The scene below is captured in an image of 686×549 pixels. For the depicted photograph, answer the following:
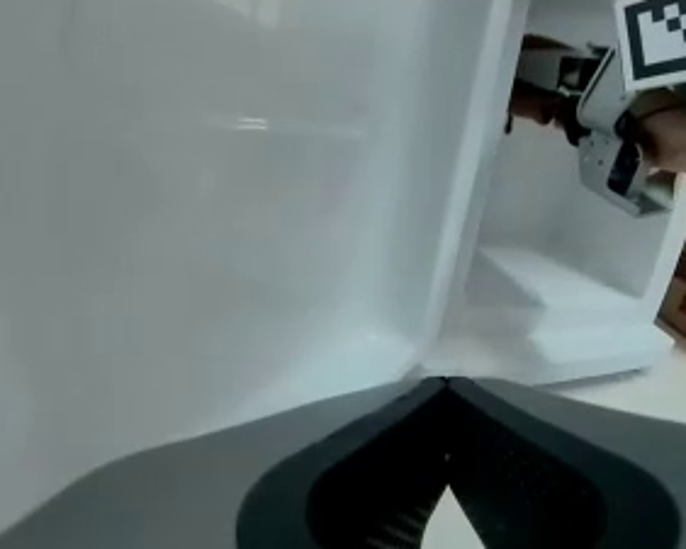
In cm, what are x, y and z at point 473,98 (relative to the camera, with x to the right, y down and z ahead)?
(7.6, -10.7, 19.5)

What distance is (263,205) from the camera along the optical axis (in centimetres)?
19.6

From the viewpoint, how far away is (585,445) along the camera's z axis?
62 millimetres

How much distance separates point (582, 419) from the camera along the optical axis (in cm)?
7.2

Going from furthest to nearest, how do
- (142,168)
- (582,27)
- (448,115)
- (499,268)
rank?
1. (499,268)
2. (582,27)
3. (448,115)
4. (142,168)

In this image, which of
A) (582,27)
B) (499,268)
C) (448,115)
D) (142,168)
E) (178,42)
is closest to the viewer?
(178,42)

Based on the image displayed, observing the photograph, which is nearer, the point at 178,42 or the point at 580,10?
the point at 178,42

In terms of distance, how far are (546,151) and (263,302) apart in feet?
1.30

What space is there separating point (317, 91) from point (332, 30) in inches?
1.29

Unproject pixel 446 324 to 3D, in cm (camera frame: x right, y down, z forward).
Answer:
(8.3, 4.3, 29.7)

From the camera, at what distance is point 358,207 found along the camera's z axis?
0.22 metres

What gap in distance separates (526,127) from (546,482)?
439 millimetres

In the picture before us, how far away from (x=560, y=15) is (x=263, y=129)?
30.9 centimetres

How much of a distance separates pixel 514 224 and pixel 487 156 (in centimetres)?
25.7

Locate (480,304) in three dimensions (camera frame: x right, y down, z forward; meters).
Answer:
(0.123, 0.031, 0.324)

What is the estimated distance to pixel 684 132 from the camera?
15.7 centimetres

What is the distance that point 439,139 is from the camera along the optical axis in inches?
8.30

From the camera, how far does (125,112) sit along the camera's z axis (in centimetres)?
15.3

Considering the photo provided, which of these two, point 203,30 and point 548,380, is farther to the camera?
point 548,380

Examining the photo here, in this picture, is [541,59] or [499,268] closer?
[541,59]

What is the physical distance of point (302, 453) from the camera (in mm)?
78

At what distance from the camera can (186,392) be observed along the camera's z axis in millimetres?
218

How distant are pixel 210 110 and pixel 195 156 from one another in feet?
0.07
